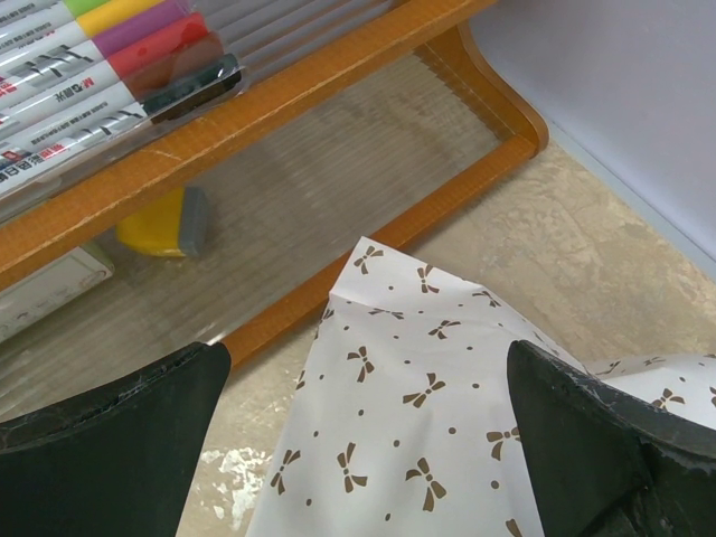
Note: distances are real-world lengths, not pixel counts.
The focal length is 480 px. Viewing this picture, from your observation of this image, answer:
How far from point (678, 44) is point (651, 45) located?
17 millimetres

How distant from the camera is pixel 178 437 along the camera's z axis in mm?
120

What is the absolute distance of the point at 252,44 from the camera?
0.208m

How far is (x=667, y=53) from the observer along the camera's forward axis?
0.303m

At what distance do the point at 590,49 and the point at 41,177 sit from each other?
35.7cm

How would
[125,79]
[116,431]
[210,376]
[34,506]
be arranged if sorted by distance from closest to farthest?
[34,506]
[116,431]
[210,376]
[125,79]

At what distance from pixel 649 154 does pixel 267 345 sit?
0.322 meters

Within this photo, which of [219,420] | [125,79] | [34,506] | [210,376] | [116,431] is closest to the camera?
[34,506]

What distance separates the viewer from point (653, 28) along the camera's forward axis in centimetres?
30.1

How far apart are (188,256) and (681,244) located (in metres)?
0.380

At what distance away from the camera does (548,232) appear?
36.1 cm

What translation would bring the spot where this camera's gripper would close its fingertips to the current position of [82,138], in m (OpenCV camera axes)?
(-0.106, -0.075, 0.039)

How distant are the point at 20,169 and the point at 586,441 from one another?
7.99 inches

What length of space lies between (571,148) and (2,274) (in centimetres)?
39.4

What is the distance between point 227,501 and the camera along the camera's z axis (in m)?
0.295

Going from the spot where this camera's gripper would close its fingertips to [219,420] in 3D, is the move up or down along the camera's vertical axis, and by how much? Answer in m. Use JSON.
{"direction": "down", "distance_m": 0.072}

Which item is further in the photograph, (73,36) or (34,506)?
(73,36)

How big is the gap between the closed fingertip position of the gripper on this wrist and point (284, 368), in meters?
0.187

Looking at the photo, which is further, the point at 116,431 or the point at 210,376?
the point at 210,376

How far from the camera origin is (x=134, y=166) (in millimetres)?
193

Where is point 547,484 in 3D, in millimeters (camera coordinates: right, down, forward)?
(45, 52, 111)

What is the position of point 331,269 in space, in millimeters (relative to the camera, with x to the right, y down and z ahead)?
(-17, 0, 324)

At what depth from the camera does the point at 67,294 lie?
31.1 cm

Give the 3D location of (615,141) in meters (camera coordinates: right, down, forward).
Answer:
(0.211, -0.104, 0.381)

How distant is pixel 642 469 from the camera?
0.070 meters

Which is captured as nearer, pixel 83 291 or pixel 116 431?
pixel 116 431

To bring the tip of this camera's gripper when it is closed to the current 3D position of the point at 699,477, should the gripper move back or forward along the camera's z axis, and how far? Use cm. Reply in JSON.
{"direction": "back", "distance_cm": 9.2}
